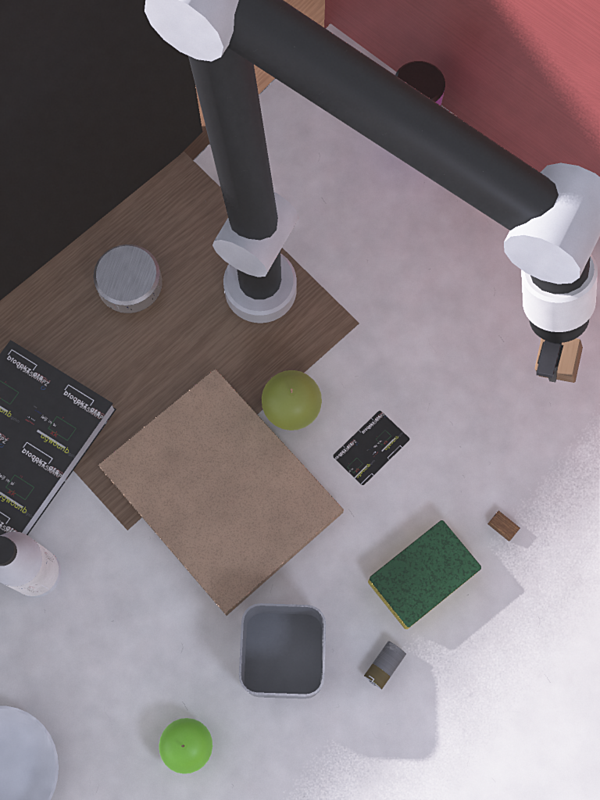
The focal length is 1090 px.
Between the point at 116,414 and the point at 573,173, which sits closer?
the point at 573,173

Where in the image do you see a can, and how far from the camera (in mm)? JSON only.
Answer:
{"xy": [127, 278], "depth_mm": 1390}

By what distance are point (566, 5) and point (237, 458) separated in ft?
2.090

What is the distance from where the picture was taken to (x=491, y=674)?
4.213 feet

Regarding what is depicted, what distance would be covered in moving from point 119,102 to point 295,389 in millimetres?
858

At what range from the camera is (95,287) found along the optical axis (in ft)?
4.563

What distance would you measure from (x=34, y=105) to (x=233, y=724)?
1.018 metres

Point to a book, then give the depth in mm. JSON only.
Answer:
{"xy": [41, 433], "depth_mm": 1338}

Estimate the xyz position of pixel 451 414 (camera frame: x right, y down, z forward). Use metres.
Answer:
(0.191, 0.018, 1.378)

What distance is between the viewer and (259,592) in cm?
131.2

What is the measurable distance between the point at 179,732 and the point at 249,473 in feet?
1.026

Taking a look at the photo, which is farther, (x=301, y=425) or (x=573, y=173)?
(x=301, y=425)

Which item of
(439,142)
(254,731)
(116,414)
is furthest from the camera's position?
(116,414)

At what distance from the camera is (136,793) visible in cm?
124.4

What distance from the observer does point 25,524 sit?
1.305 meters

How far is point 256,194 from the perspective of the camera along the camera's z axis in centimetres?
112.9

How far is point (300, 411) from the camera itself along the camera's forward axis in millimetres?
1311

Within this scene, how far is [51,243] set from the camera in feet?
6.791

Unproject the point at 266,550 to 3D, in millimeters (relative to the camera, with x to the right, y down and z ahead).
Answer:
(-40, 180, 1301)
